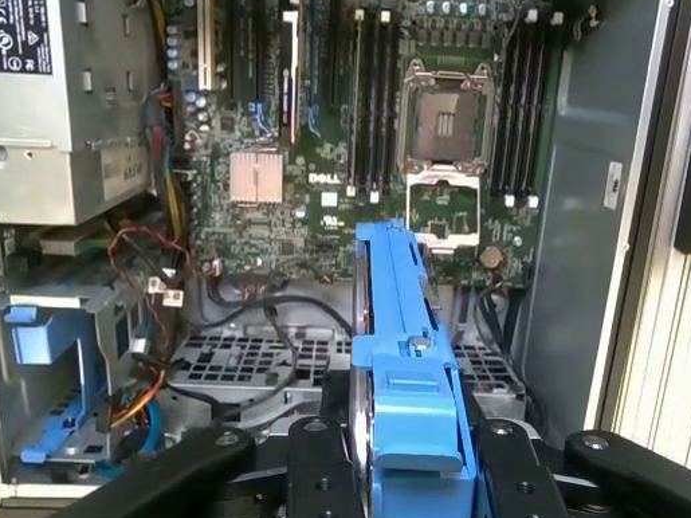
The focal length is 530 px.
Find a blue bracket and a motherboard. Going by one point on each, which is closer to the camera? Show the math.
Blue bracket: at (423, 482), depth ≈ 10.4 cm
Motherboard: at (362, 73), depth ≈ 44.2 cm
Compare the depths: 10.4 < 44.2
Answer: blue bracket
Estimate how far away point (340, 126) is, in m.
0.46
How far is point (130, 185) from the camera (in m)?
0.40
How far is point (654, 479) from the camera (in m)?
0.10
